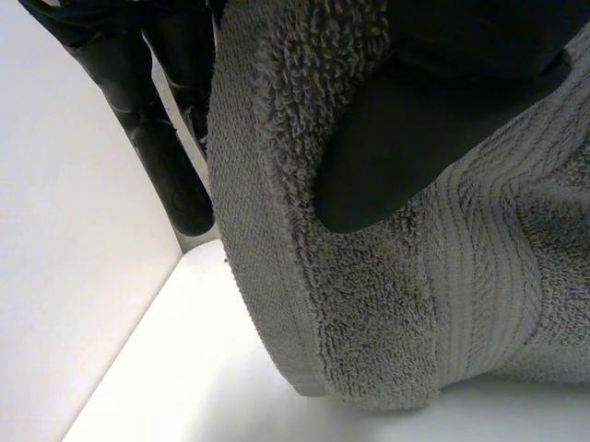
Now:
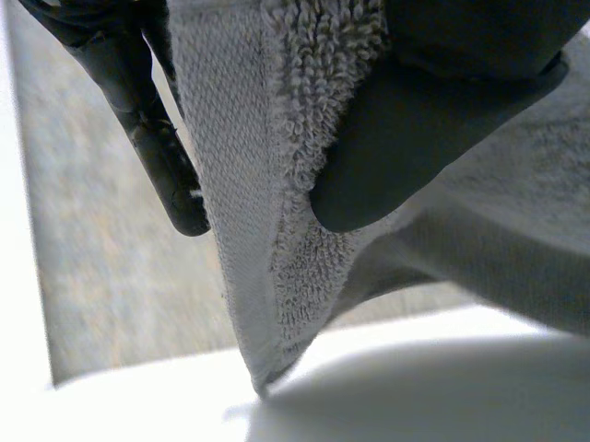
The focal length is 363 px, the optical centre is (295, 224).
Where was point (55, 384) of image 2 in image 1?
[183, 251]
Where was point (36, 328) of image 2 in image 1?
[159, 210]
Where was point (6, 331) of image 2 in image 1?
[144, 212]
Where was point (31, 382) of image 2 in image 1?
[170, 249]
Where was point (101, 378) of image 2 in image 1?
[217, 243]
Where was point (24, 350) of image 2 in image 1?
[158, 226]
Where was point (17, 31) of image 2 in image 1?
out of view
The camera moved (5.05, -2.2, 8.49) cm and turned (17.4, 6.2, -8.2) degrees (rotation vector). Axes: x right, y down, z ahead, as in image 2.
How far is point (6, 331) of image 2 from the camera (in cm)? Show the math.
Match in image 1: (144, 212)
Lens distortion: small
Without the rotation = (144, 212) rotated by (-17.4, -6.2, 8.2) degrees = (86, 300)
Parallax in x = 86 − 6 = 80 px
Pixels from centre = 86 − 295 = -209 px
Depth = (focal length × move right − pixels from centre × move ahead) / parallax = (363 × 5.05 − (-209) × 8.49) / 80 = (1833.15 − (-1774.41)) / 80 = 3607.56 / 80 = 45.1 cm
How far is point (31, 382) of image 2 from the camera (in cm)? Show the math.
Match in image 1: (170, 249)
Lens distortion: small
Without the rotation = (170, 249) rotated by (-17.4, -6.2, 8.2) degrees = (103, 346)
Parallax in x = 103 − 31 = 72 px
Pixels from centre = 103 − 295 = -192 px
Depth = (focal length × move right − pixels from centre × move ahead) / parallax = (363 × 5.05 − (-192) × 8.49) / 72 = (1833.15 − (-1630.08)) / 72 = 3463.23 / 72 = 48.1 cm
